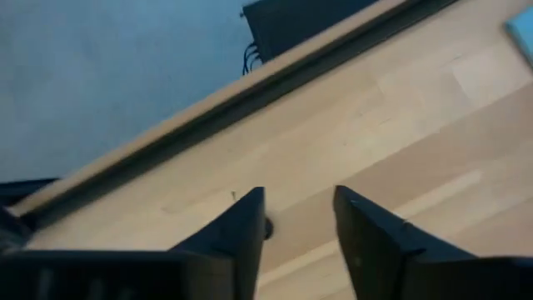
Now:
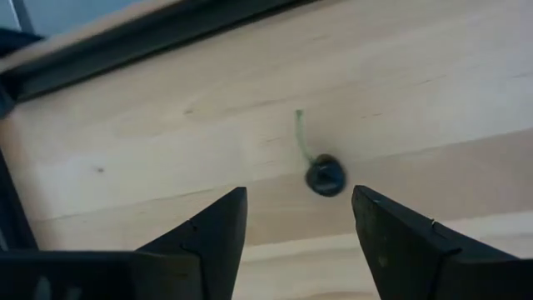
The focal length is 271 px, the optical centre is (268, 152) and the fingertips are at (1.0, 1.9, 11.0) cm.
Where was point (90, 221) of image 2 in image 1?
out of view
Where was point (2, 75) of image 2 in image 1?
[22, 217]
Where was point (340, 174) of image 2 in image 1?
[269, 225]
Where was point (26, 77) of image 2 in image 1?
[41, 213]
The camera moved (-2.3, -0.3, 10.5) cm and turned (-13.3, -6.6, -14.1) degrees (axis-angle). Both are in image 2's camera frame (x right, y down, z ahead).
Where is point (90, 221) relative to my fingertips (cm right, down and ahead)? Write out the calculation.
Same point in image 1: out of view, so can't triangulate
Estimated depth ≈ 22.7 cm
Right of the camera ≈ -15.2 cm
Down from the camera ≈ 5.8 cm
From the fingertips = (right, down, depth) − fingertips = (-15.2, 5.8, 22.7) − (1.0, 1.9, 11.0) = (-16.2, 3.9, 11.7) cm
Between the fingers? no
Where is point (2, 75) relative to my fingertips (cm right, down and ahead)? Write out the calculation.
Same point in image 1: (22, 217)
Lens distortion: small
Corrected for the turn = (22, 217) rotated by (13.3, 6.6, 14.1) degrees = (74, 98)
Shift in x = 74 − 2 = 72 px
Pixels from centre = 74 − 268 = -194 px
Depth = (focal length × move right − pixels from centre × move ahead) ÷ shift = (271 × (-2.3) − (-194) × 10.5) ÷ 72 = (-623.3 − (-2037)) ÷ 72 = 1413.7 ÷ 72 = 19.6 cm
Right of the camera ≈ -19.6 cm
Down from the camera ≈ -5.7 cm
From the fingertips = (right, down, depth) − fingertips = (-19.6, -5.7, 19.6) − (1.0, 1.9, 11.0) = (-20.6, -7.6, 8.6) cm
Between the fingers? no
